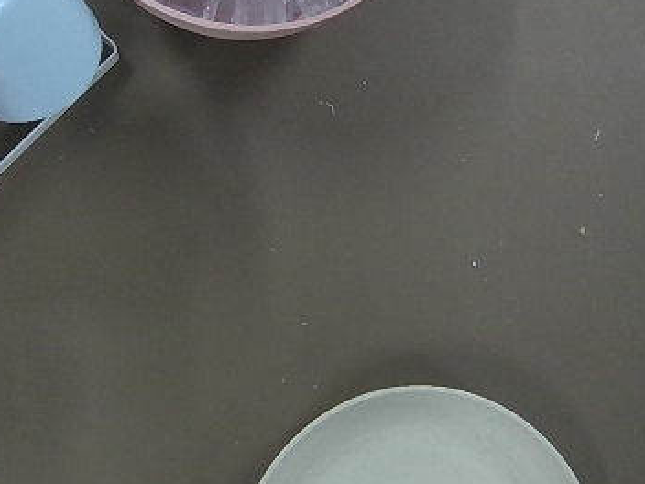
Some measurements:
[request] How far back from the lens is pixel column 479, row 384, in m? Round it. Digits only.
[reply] 0.50
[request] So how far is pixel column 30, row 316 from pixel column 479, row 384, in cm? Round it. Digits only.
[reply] 26
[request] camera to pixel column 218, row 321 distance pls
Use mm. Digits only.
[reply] 480
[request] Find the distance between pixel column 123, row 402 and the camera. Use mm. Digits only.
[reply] 468
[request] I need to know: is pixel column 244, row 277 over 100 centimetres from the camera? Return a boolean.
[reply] false
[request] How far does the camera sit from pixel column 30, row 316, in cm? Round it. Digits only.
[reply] 46
